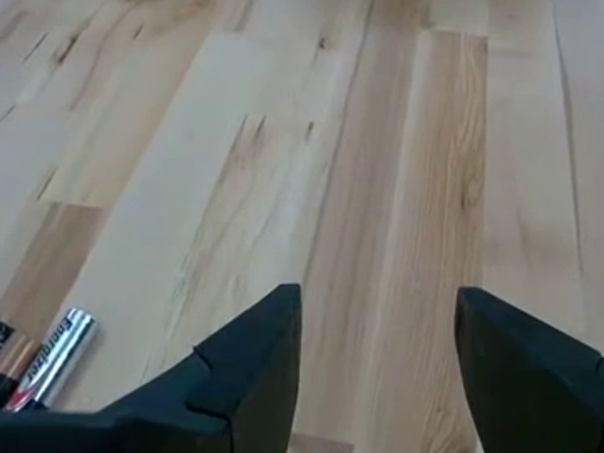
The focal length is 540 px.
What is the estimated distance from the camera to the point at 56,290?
238mm

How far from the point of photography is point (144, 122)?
0.298 metres

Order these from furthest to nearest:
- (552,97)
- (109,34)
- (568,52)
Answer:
1. (109,34)
2. (568,52)
3. (552,97)

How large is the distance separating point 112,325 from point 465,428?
14.5cm

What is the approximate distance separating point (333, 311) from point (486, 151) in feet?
0.401

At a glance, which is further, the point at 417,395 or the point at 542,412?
the point at 417,395

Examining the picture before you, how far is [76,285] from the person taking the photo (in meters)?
0.239

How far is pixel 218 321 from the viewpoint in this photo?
0.226m

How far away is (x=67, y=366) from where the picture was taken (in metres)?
0.209

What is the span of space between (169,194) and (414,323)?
13.2cm

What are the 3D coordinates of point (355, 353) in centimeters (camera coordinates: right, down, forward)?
(2.2, 5.0, 21.5)

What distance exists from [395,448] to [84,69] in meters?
0.273

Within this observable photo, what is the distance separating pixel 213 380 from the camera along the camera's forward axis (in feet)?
0.225

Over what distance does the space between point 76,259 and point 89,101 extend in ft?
0.353

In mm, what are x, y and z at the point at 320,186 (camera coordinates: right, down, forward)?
(9, -20, 267)

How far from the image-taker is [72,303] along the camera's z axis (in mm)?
234

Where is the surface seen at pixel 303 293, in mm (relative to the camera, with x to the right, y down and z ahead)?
(1, 28, 232)

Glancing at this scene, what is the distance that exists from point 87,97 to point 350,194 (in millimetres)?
163

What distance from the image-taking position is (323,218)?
0.256 meters

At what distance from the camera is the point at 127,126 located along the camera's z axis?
0.297 m

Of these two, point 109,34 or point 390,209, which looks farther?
point 109,34

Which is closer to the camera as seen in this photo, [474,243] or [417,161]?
[474,243]

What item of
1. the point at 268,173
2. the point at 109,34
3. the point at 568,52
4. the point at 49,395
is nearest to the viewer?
the point at 49,395
